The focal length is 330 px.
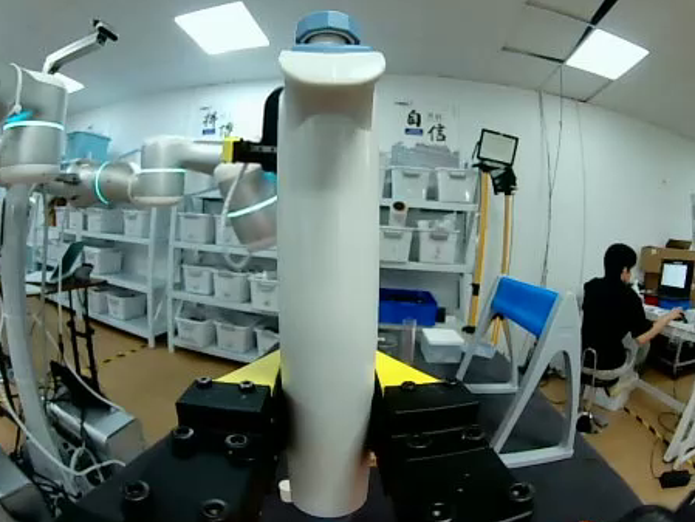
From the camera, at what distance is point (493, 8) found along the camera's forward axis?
1485 millimetres

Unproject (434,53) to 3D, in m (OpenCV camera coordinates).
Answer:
(0.729, -1.656, 2.191)

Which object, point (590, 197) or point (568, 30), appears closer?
point (568, 30)

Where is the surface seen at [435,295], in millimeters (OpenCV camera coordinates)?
(750, 295, 2704)

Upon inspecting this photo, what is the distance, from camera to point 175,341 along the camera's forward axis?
8.033ft

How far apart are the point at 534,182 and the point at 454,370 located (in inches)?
95.78

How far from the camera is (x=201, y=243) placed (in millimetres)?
2380

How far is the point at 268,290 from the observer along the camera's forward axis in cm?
220.2

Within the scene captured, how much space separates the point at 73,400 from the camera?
0.877m

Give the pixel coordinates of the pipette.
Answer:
[330, 216]

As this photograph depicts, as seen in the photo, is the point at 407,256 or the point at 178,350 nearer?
the point at 407,256

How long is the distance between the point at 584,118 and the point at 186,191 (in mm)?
3821

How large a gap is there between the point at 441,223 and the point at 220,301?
1.703m

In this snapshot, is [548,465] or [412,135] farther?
[412,135]

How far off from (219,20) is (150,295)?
90.40 inches

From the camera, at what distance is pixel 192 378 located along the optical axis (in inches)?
81.73

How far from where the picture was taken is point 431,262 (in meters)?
2.175

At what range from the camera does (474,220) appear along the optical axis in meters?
2.455
